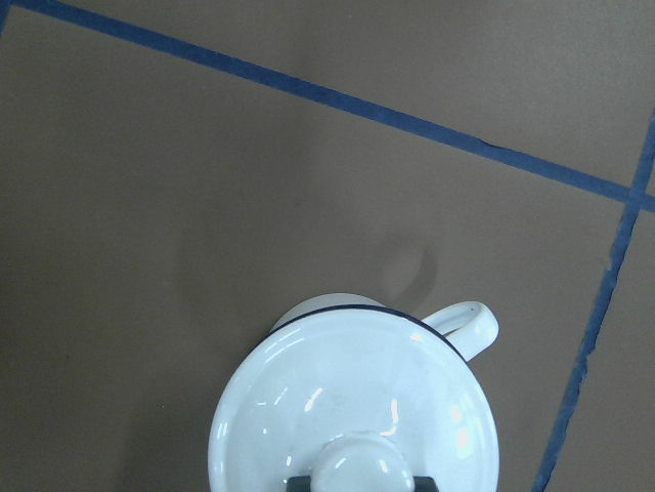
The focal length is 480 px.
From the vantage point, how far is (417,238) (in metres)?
0.286

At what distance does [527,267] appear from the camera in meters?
0.289

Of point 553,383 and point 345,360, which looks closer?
point 345,360

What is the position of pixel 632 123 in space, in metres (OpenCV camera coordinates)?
(0.185, -0.076, 0.287)

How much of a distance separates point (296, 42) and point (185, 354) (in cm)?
19.6

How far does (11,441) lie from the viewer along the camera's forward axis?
280 millimetres

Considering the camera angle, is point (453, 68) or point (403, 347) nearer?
point (403, 347)

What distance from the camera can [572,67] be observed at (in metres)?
0.285

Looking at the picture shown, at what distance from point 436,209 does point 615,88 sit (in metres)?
0.131

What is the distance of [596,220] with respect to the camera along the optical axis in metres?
0.289

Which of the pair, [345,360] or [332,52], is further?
[332,52]

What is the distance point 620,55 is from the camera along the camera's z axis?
28.5 cm

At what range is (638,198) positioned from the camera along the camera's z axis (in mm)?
289

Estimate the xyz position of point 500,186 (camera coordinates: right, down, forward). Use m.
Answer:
(0.104, -0.038, 0.286)

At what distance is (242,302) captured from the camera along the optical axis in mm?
284

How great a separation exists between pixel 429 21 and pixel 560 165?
117 mm

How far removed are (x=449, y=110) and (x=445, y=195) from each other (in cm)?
5.1

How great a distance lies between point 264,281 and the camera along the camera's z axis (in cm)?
28.4

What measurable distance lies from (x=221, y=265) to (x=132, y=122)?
0.099 m

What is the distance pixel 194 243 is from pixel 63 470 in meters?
0.156

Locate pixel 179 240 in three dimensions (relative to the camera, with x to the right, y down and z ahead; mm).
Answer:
(-88, -5, 282)
